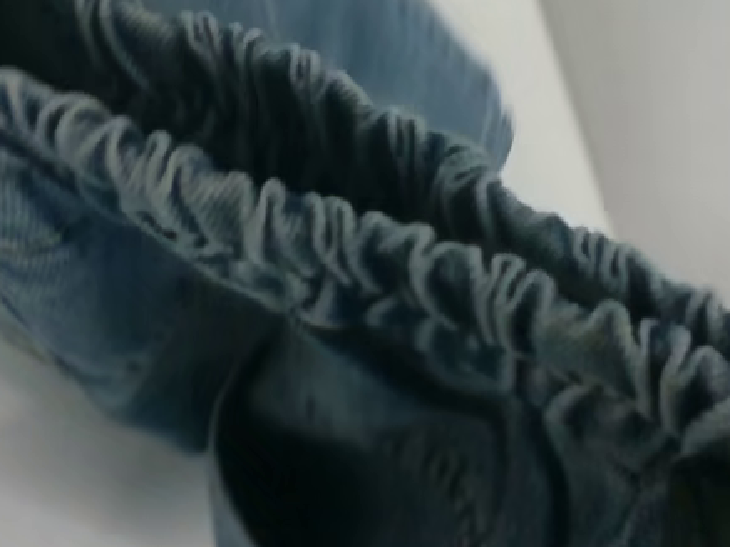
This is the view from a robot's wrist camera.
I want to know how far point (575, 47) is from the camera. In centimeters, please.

Approximately 78.2 centimeters.

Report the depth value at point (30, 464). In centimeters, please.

Looks like 32.2 centimeters.

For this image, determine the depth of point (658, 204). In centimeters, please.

Looks like 92.9 centimeters.

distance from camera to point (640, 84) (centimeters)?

79.0 centimeters.

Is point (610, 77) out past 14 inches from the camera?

Yep.

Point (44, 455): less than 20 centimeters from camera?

Nope.

